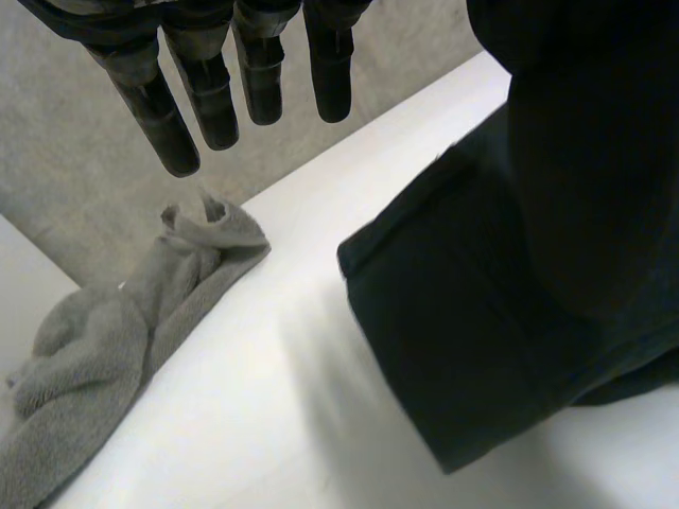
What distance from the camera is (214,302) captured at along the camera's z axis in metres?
0.44

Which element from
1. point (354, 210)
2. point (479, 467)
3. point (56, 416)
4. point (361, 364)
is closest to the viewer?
point (479, 467)

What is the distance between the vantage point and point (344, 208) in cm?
47.3

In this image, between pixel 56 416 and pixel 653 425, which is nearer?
pixel 653 425

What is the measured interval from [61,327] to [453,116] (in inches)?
19.71

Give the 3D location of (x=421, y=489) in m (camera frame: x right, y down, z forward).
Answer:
(0.037, 0.105, 0.187)

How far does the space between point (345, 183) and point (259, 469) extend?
0.37 metres

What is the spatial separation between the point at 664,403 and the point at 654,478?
32 millimetres

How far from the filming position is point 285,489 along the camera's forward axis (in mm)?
222

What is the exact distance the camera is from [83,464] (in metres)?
0.33

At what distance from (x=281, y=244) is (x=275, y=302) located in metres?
0.11

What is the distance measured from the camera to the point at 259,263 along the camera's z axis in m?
0.47

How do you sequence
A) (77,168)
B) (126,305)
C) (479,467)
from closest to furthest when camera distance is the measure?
(479,467)
(126,305)
(77,168)

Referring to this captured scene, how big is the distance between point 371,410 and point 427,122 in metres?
0.44

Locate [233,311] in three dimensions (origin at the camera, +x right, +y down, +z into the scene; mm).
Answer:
(-105, 52, 409)

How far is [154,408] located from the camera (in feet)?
1.13

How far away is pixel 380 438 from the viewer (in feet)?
0.72

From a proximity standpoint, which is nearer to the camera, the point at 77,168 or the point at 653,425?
the point at 653,425

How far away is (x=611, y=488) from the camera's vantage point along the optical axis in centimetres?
15.3

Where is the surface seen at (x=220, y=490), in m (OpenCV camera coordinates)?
(-0.071, 0.137, 0.243)

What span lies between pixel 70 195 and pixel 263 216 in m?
0.32

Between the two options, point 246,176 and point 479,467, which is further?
point 246,176

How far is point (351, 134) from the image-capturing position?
0.72 metres
